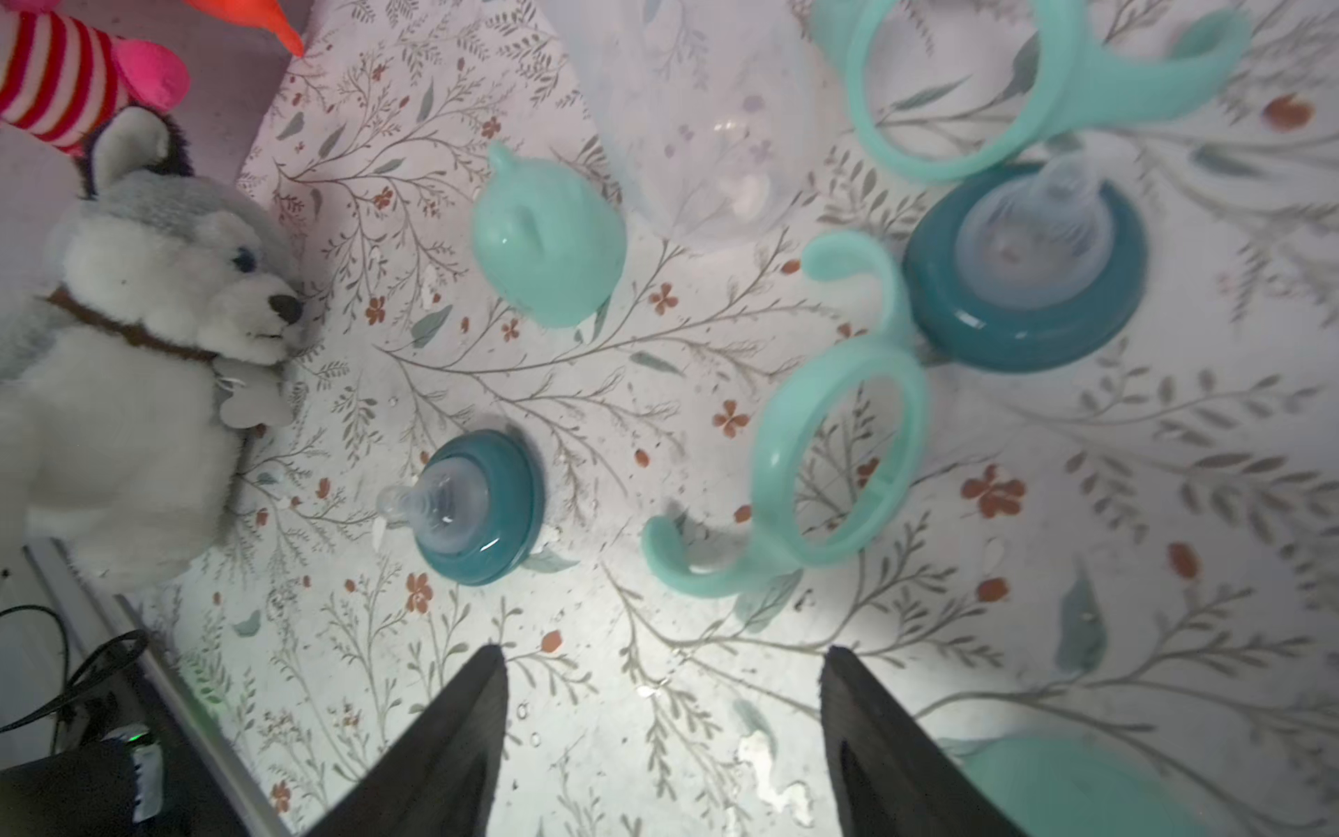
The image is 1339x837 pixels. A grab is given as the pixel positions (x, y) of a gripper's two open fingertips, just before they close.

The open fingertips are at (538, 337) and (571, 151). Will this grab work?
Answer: Yes

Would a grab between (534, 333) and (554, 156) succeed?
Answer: Yes

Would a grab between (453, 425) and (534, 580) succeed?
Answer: Yes

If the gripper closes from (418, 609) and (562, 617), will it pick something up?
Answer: No

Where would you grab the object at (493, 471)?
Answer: [[475, 611], [495, 410]]

